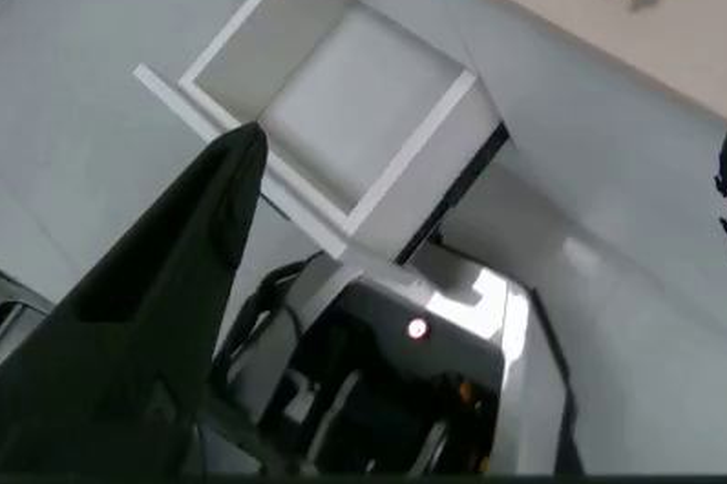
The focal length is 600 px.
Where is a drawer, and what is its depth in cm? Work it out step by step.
Position in the image: (377, 117)
Edge pixels: (234, 15), (440, 198)
Size in pixels = √((440 - 234)² + (198 - 15)²) = 276 px
Actual size ≈ 34.9 cm
Depth = focal length × actual size / size in pixels = 600 × 34.9 / 276 = 75.9 cm
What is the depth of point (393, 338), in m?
0.861
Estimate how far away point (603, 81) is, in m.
0.338
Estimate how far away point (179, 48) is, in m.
1.444
